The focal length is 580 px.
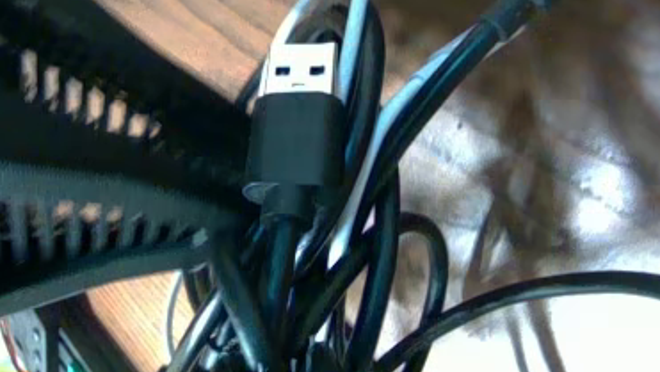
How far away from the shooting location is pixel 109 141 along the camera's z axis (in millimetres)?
90

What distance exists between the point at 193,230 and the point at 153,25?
14.9 centimetres

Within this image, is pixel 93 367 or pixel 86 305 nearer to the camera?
pixel 93 367

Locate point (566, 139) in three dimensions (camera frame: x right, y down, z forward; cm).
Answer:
(5.1, -1.0, 13.1)

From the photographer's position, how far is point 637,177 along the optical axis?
0.406 feet

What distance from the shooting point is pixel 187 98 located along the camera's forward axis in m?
0.112

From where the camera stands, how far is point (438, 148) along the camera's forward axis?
0.503 feet

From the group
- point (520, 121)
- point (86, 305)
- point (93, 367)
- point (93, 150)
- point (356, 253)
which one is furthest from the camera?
point (86, 305)

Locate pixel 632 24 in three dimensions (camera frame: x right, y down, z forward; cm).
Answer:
(5.8, -3.1, 11.8)

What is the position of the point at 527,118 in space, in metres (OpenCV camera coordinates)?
(0.044, -0.015, 0.136)

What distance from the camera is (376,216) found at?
11.4 centimetres

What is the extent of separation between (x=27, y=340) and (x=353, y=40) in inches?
13.56

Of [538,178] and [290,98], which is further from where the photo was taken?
[538,178]

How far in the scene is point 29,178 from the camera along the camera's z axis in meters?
0.080

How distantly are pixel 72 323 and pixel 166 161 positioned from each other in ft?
0.955

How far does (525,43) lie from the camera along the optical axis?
13.3 cm

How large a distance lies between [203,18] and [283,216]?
0.436 feet

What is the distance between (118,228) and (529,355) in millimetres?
105

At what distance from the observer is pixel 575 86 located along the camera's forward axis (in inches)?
5.03

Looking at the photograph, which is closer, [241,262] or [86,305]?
[241,262]

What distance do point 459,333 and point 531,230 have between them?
38mm

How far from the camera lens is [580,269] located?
0.136 m

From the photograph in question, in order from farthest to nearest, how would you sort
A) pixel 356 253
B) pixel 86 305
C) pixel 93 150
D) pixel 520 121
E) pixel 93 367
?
1. pixel 86 305
2. pixel 93 367
3. pixel 520 121
4. pixel 356 253
5. pixel 93 150
